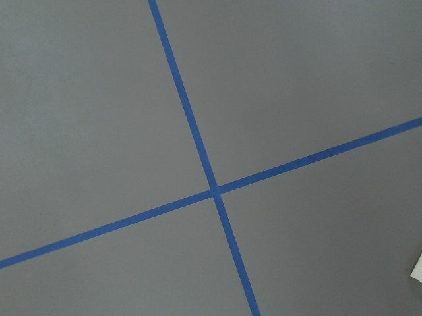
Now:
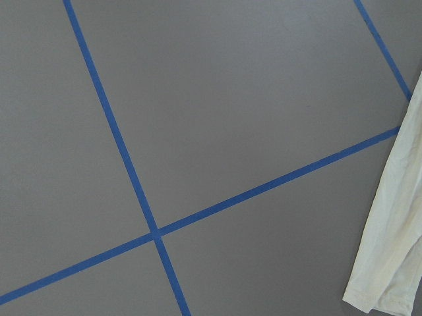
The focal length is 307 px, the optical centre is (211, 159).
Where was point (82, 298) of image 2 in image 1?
[142, 246]
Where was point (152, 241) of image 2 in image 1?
[211, 198]
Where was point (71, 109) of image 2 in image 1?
[135, 60]
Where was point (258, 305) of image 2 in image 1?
[317, 271]
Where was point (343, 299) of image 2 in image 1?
[412, 275]
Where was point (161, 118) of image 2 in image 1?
[226, 71]
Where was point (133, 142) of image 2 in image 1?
[196, 96]
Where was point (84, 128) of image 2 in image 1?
[147, 79]
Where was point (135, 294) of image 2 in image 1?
[193, 248]
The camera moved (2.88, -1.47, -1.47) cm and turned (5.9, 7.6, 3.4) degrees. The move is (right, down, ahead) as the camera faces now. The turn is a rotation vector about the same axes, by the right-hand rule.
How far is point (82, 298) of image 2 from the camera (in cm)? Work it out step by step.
In image 1: (142, 246)
Lens distortion: small
Corrected for the turn = (142, 246) rotated by (-5.9, -7.6, -3.4) degrees = (101, 291)
Parallax in x = 101 - 82 = 19 px
Pixels from centre = 101 - 211 = -110 px
Depth = (focal length * move right - pixels from centre * move ahead) / parallax = (307 * 2.88 - (-110) * (-1.47)) / 19 = (884.16 - 161.7) / 19 = 722.46 / 19 = 38.0 cm
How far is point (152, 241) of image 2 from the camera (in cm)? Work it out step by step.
In image 1: (211, 198)
Lens distortion: small
Corrected for the turn = (211, 198) rotated by (-5.9, -7.6, -3.4) degrees = (173, 232)
Parallax in x = 173 - 152 = 21 px
Pixels from centre = 173 - 211 = -38 px
Depth = (focal length * move right - pixels from centre * move ahead) / parallax = (307 * 2.88 - (-38) * (-1.47)) / 21 = (884.16 - 55.86) / 21 = 828.3 / 21 = 39.4 cm
